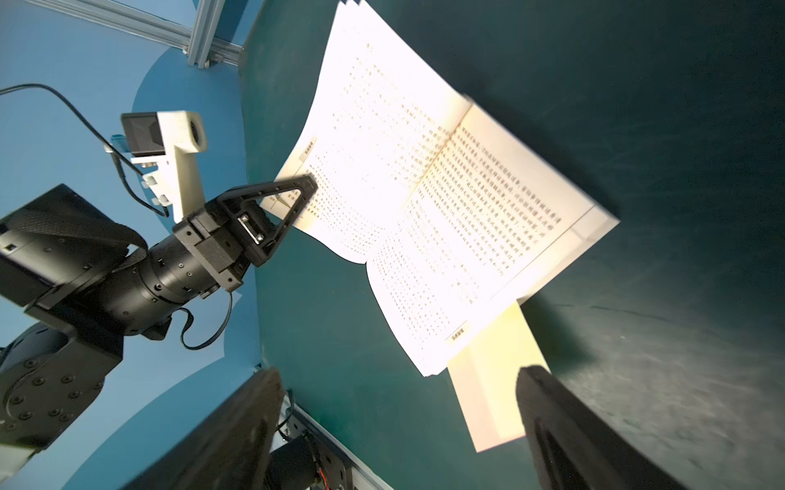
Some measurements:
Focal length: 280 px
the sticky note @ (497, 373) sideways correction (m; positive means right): 0.072
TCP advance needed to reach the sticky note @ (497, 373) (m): 0.068
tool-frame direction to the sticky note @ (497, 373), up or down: down
